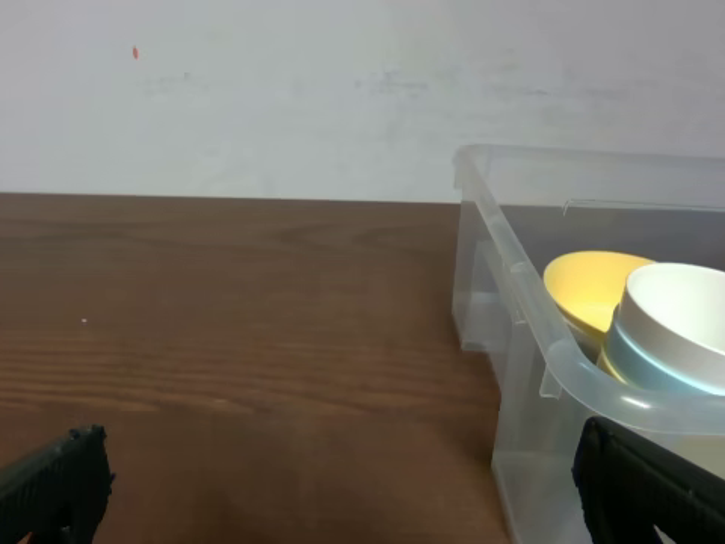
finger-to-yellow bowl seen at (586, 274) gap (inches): 13.2
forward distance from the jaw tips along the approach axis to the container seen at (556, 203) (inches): 12.3
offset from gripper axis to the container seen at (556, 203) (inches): right: 7.2, down: 2.0
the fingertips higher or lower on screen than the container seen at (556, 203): lower
